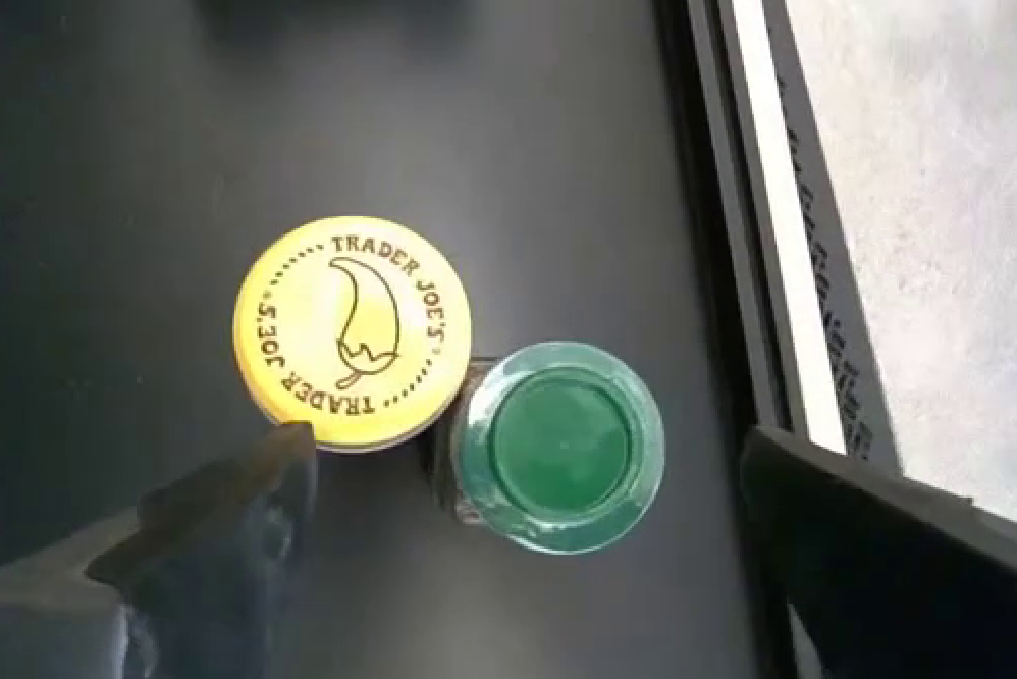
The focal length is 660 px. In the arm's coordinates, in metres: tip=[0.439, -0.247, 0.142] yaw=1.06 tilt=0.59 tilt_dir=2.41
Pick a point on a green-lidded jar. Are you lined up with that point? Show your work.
Green-lidded jar: pixel (551, 445)
Where the gripper would land: (517, 456)
Offset right in the picture ≈ 0.006 m
Offset up in the picture ≈ 0.001 m
Picture right, in the arm's axes = (cos(yaw), sin(yaw)) = (cos(1.06), sin(1.06)) = (0.489, 0.872)
Picture up, in the arm's axes = (-sin(yaw), cos(yaw)) = (-0.872, 0.489)
Move = offset right × picture right + offset up × picture up = 0.006 × (0.489, 0.872) + 0.001 × (-0.872, 0.489) = (0.002, 0.006) m
Goal = tip + move = (0.439, -0.247) + (0.002, 0.006) = (0.441, -0.241) m
Length of the move = √(0.002² + 0.006²) = 0.006 m
Lined up (within 0.02 m)? 0.006 < 0.02, so yes
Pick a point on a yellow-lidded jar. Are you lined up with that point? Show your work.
Yellow-lidded jar: pixel (351, 325)
Where the gripper would land: (517, 456)
Offset right in the picture ≈ -0.032 m
Offset up in the picture ≈ 0.026 m
Picture right, in the arm's axes = (cos(yaw), sin(yaw)) = (cos(1.06), sin(1.06)) = (0.489, 0.872)
Picture up, in the arm's axes = (-sin(yaw), cos(yaw)) = (-0.872, 0.489)
Move = offset right × picture right + offset up × picture up = -0.032 × (0.489, 0.872) + 0.026 × (-0.872, 0.489) = (-0.038, -0.015) m
Goal = tip + move = (0.439, -0.247) + (-0.038, -0.015) = (0.401, -0.262) m
Length of the move = √((-0.038)² + (-0.015)²) = 0.041 m
Lined up (within 0.02 m)? 0.041 ≥ 0.02, so no
